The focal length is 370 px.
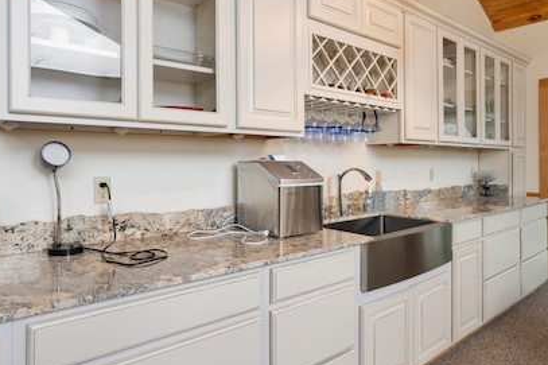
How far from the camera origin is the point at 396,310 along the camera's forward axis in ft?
6.24

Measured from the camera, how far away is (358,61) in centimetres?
222

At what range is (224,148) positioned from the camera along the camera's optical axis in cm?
195

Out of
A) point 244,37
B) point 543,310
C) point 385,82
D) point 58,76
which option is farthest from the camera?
point 543,310

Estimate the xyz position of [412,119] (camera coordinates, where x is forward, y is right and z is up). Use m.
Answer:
(2.53, 0.95, 0.44)

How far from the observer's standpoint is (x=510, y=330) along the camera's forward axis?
2.72 metres

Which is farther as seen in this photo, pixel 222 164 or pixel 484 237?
pixel 484 237

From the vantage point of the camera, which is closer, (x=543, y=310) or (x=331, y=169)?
(x=331, y=169)

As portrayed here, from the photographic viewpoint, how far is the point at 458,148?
358 centimetres

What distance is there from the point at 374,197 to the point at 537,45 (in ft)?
8.92

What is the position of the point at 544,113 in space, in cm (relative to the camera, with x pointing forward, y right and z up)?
(381, 278, 72)

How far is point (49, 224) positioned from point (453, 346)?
93.5 inches

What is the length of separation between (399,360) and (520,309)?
1816 mm

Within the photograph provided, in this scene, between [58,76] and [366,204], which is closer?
[58,76]

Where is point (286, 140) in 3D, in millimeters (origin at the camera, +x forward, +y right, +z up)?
(2223, 72, 257)

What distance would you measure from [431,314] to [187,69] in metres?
1.85

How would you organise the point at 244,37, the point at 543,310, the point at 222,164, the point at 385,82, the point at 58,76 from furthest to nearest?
the point at 543,310
the point at 385,82
the point at 222,164
the point at 244,37
the point at 58,76

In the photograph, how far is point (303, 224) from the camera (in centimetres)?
177

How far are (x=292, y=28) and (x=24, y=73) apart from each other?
119 centimetres

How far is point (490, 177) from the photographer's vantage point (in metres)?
3.72

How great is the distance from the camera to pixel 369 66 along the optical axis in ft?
7.39

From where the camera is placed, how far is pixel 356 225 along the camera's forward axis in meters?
2.37

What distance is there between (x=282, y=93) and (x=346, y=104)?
0.56m
